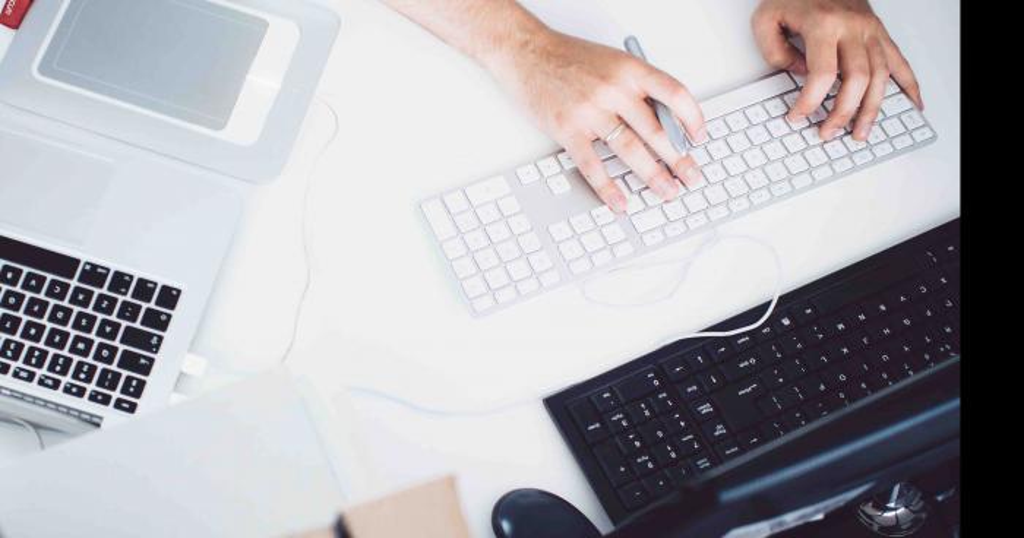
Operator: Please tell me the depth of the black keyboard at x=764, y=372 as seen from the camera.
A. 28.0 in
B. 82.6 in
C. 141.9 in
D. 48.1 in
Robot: D
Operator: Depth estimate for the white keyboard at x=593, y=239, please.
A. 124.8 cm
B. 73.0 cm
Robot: A
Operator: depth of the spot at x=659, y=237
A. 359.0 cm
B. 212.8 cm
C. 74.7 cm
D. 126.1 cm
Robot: D
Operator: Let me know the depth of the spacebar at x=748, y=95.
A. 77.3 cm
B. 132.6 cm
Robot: B
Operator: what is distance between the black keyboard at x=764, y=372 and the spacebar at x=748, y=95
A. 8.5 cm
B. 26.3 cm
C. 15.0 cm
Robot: B
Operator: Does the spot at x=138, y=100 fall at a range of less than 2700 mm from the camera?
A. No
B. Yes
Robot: B
